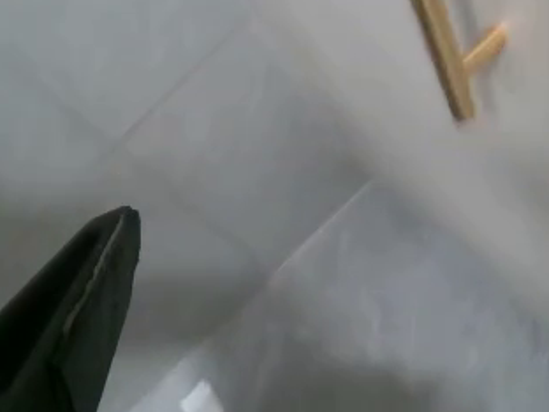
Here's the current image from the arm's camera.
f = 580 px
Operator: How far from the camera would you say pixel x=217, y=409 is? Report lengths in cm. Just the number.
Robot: 93.1
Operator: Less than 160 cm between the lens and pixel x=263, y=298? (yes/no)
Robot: Yes
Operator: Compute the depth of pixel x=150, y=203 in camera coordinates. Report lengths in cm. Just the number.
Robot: 74.4
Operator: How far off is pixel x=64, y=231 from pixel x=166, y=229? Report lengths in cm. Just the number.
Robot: 13.1
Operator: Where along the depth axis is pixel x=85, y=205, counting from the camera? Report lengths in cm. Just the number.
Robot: 69.7
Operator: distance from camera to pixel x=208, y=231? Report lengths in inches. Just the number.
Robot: 32.3
